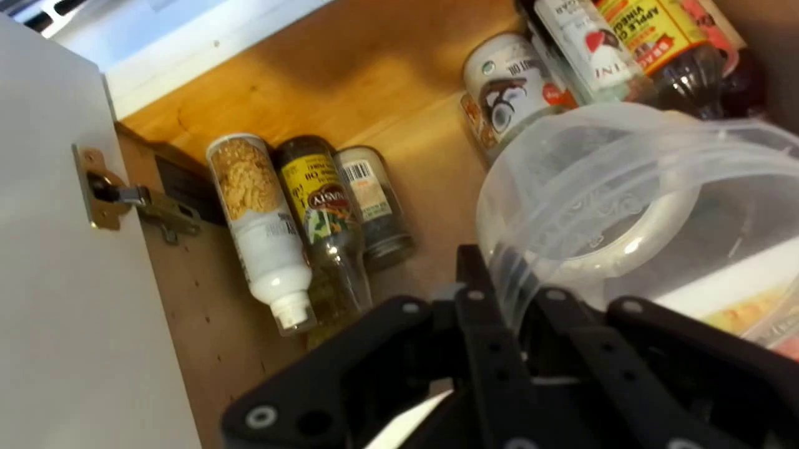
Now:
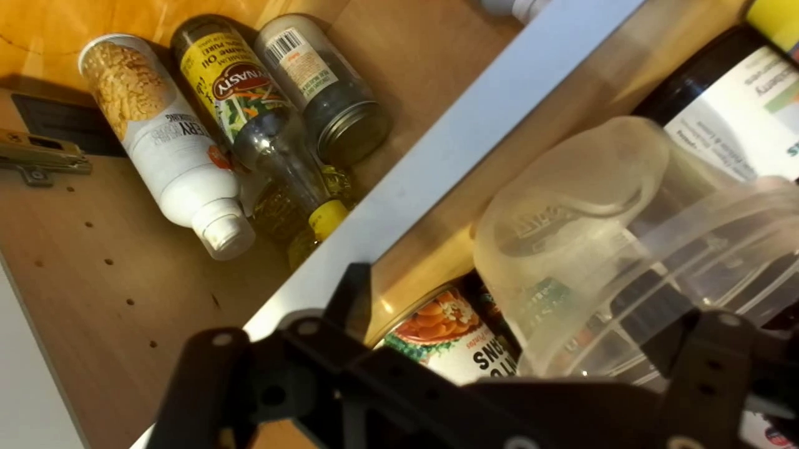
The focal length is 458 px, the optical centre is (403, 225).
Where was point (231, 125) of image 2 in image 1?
[316, 230]
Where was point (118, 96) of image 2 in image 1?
[244, 187]
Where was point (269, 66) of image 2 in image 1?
[341, 183]
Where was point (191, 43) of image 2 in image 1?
[299, 156]
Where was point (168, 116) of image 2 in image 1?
[280, 215]
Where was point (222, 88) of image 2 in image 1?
[317, 200]
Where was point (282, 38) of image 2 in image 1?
[357, 166]
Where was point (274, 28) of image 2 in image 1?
[352, 155]
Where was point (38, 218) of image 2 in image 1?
[172, 273]
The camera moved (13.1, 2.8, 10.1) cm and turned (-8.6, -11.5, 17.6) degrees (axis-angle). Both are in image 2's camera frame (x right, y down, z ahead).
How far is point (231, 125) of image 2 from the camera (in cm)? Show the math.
Same point in image 1: (316, 230)
Lens distortion: small
With the camera's turn undone = (316, 230) rotated by (8.6, 11.5, -17.6) degrees = (402, 174)
Parallax in x = 402 − 231 = 171 px
Pixels from centre = 402 − 403 = -1 px
Depth = (focal length × move right − pixels from centre × move ahead) ÷ parallax = (458 × 13.1 − (-1) × 10.1) ÷ 171 = (5999.8 − (-10.1)) ÷ 171 = 6009.9 ÷ 171 = 35.1 cm
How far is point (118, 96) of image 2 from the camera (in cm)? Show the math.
Same point in image 1: (244, 187)
Lens distortion: small
With the camera's turn undone = (244, 187) rotated by (8.6, 11.5, -17.6) degrees = (325, 156)
Parallax in x = 325 − 118 = 207 px
Pixels from centre = 325 − 403 = -78 px
Depth = (focal length × move right − pixels from centre × move ahead) ÷ parallax = (458 × 13.1 − (-78) × 10.1) ÷ 207 = (5999.8 − (-787.8)) ÷ 207 = 6787.6 ÷ 207 = 32.8 cm
